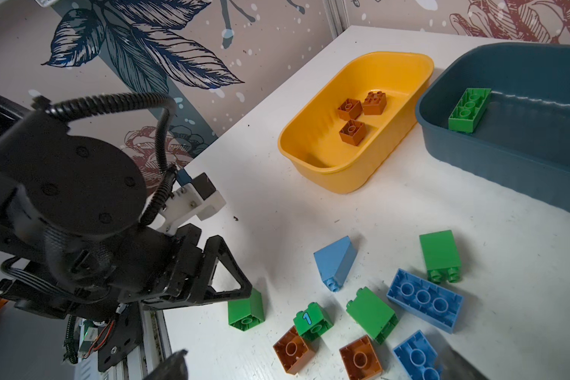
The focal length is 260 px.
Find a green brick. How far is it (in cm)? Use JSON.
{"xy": [443, 263], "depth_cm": 25.0}
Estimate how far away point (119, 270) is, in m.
0.213
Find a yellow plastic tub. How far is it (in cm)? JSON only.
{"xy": [408, 69], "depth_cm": 41.2}
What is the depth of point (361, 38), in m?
0.637
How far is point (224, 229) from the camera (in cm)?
44.8
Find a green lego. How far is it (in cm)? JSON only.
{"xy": [367, 309], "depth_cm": 25.4}
